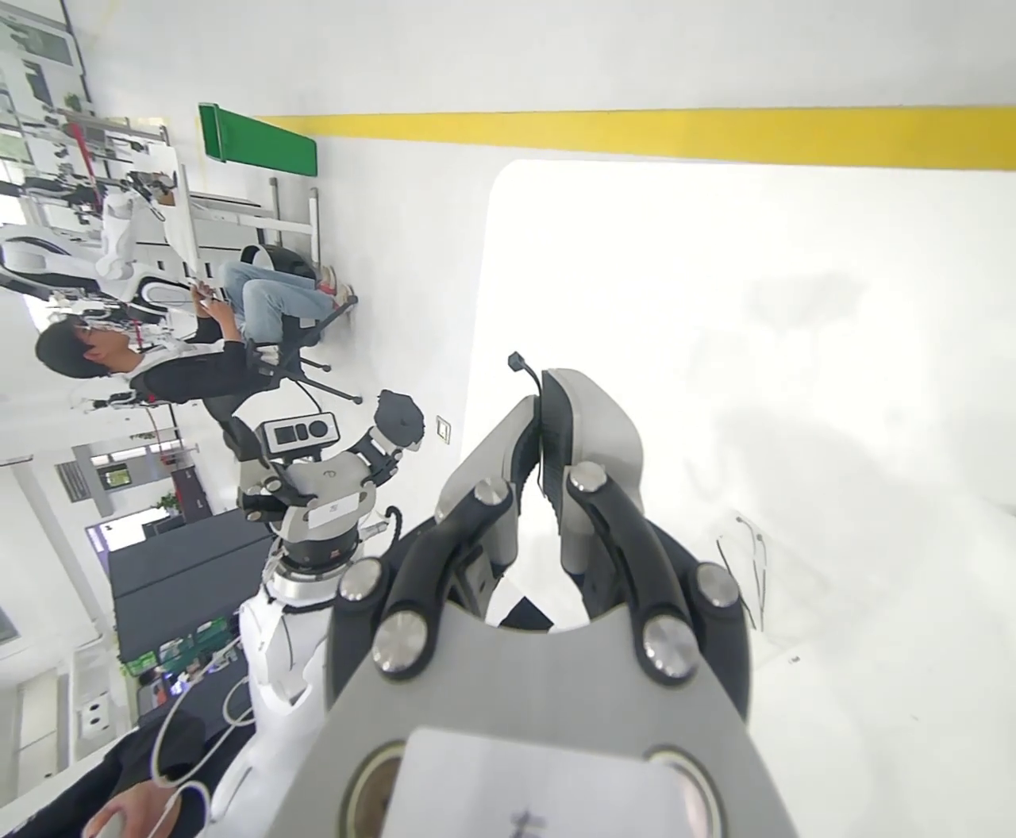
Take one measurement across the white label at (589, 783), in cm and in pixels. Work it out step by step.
Real size ~ 3.7 cm
Edges: (395, 783), (694, 783)
Apparent size = 694 - 395 = 299 px
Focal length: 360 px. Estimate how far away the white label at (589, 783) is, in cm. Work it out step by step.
Depth = focal length * real size / apparent size = 360 * 3.7 / 299 = 4.5 cm
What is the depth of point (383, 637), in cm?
5.6
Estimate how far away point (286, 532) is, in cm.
26.6
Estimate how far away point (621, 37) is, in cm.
92.1
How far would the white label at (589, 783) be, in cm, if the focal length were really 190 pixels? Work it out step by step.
Depth = focal length * real size / apparent size = 190 * 3.7 / 299 = 2.4 cm
